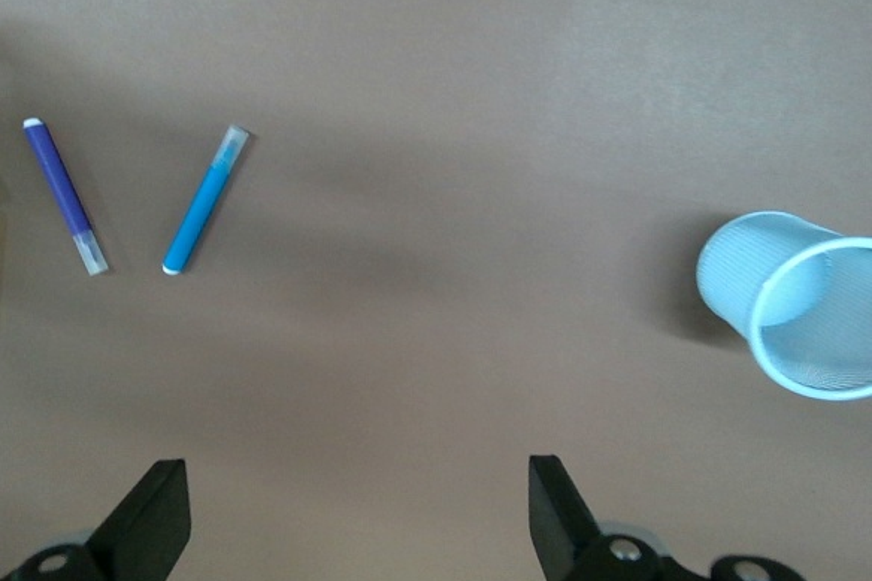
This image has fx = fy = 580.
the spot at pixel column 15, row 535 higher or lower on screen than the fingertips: lower
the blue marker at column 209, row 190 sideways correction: 0.130 m to the left
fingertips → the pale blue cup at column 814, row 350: 0.324 m
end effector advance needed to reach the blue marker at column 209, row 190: 0.290 m
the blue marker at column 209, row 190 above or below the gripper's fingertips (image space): above
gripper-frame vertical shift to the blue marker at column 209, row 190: 0.077 m up
